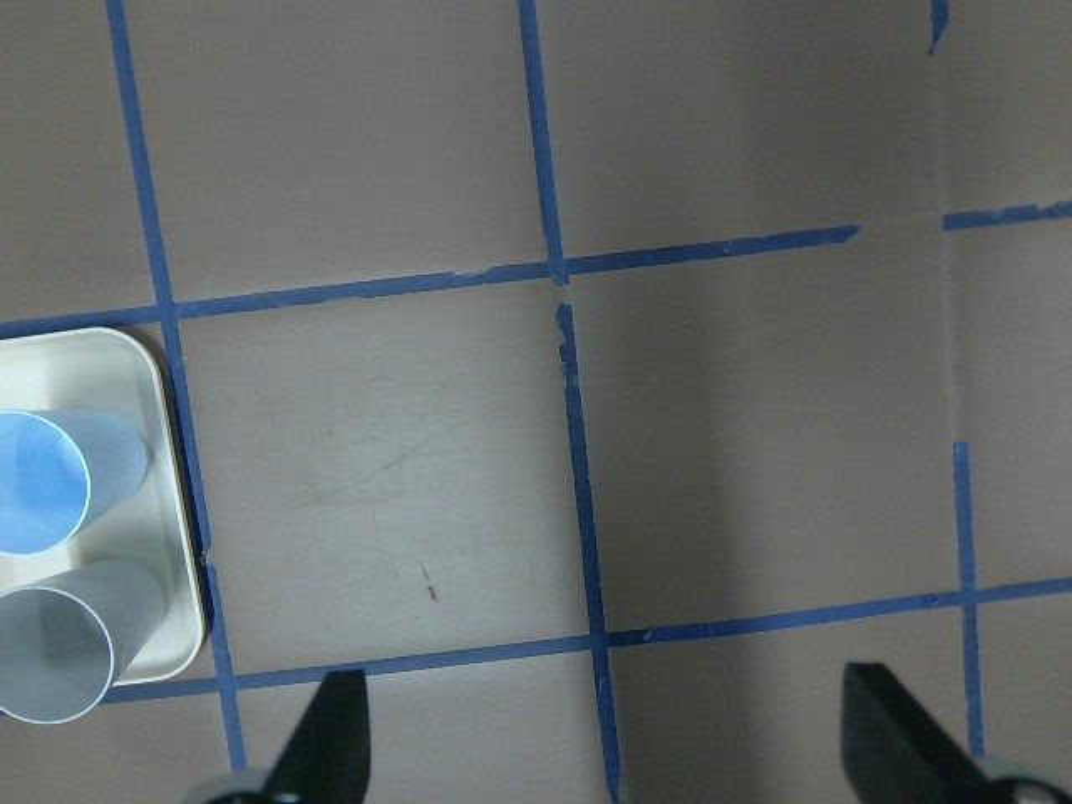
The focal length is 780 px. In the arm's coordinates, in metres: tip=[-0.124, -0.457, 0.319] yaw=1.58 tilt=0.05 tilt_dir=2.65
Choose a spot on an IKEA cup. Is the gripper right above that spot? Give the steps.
IKEA cup: pixel (42, 456)
Going straight down, the gripper lands at: (552, 461)
Error right in the picture ~ -0.300 m
Error up in the picture ~ 0.016 m
Picture right, in the arm's axes = (cos(yaw), sin(yaw)) = (cos(1.58), sin(1.58)) = (-0.009, 1.000)
Picture up, in the arm's axes = (-sin(yaw), cos(yaw)) = (-1.000, -0.009)
Move = error right * picture right + error up * picture up = -0.300 * (-0.009, 1.000) + 0.016 * (-1.000, -0.009) = (-0.013, -0.300) m
New position = tip + move = (-0.124, -0.457) + (-0.013, -0.300) = (-0.137, -0.757) m
Distance to move = sqrt((-0.013)**2 + (-0.300)**2) = 0.300 m
Lined up (within 0.02 m)? 0.300 >= 0.02, so no
